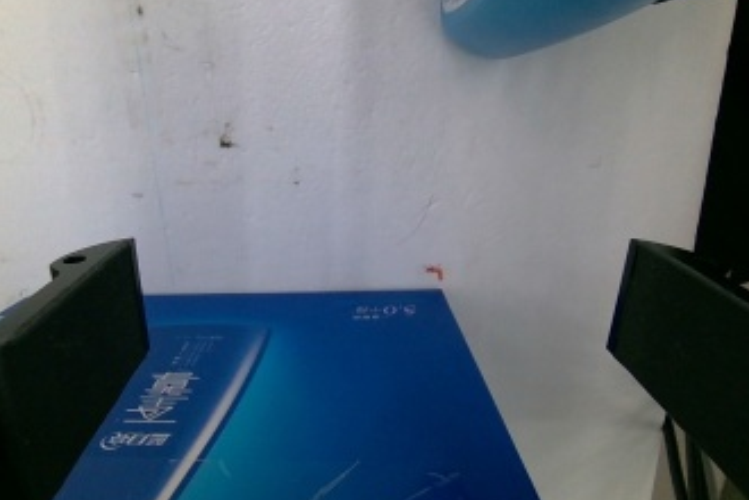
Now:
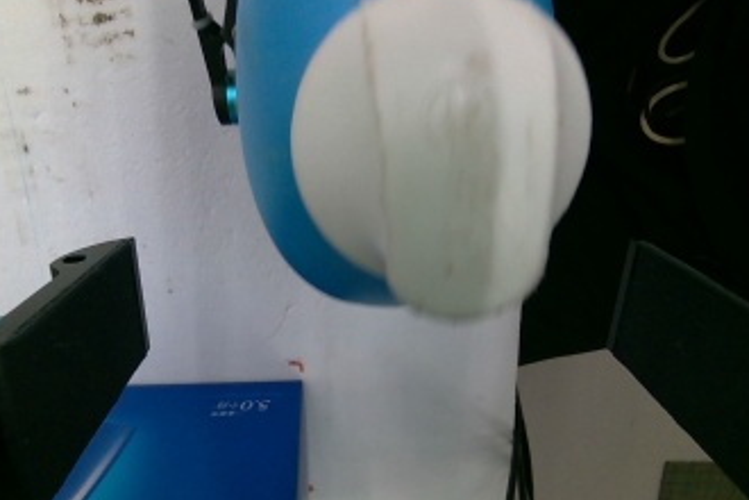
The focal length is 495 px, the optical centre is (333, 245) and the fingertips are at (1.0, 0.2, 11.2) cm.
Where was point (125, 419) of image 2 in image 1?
[258, 321]
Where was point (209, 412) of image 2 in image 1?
[350, 316]
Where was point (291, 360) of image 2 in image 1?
[429, 266]
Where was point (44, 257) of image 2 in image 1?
[155, 144]
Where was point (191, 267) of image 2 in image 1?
[323, 153]
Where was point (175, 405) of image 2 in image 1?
[307, 310]
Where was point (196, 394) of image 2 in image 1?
[326, 300]
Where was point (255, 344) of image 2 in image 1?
[390, 246]
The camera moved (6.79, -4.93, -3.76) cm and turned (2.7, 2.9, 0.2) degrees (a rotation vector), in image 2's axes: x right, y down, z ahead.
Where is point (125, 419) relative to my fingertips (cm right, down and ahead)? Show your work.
Same point in image 1: (258, 321)
Lens distortion: small
Without the rotation = (258, 321) rotated by (-2.7, -2.9, -0.2) degrees = (232, 346)
Shift in x = 232 - 125 = 107 px
Pixels from centre = 232 - 333 = -101 px
Depth = (focal length * move right - pixels from centre * move ahead) / shift = (495 * 6.79 - (-101) * (-3.76)) / 107 = (3361.05 - 379.76) / 107 = 2981.29 / 107 = 27.9 cm
Right of the camera = (x - centre x) * depth / focal length = (125 - 333) * 27.9 / 495 = -11.7 cm
Down from the camera = (y - centre y) * depth / focal length = (419 - 245) * 27.9 / 495 = 9.8 cm
From the fingertips = (right, down, depth) - fingertips = (-11.7, 9.8, 27.9) - (1.0, 0.2, 11.2) = (-12.7, 9.6, 16.7) cm
Is that point where the fingertips would close? no
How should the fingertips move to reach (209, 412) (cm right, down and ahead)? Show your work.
Same point in image 1: (350, 316)
Lens distortion: small
Without the rotation = (350, 316) rotated by (-2.7, -2.9, -0.2) degrees = (325, 340)
Shift in x = 325 - 209 = 116 px
Pixels from centre = 325 - 333 = -8 px
Depth = (focal length * move right - pixels from centre * move ahead) / shift = (495 * 6.79 - (-8) * (-3.76)) / 116 = (3361.05 - 30.08) / 116 = 3330.97 / 116 = 28.7 cm
Right of the camera = (x - centre x) * depth / focal length = (209 - 333) * 28.7 / 495 = -7.2 cm
Down from the camera = (y - centre y) * depth / focal length = (412 - 245) * 28.7 / 495 = 9.7 cm
From the fingertips = (right, down, depth) - fingertips = (-7.2, 9.7, 28.7) - (1.0, 0.2, 11.2) = (-8.2, 9.5, 17.5) cm
Is that point where the fingertips would close? no
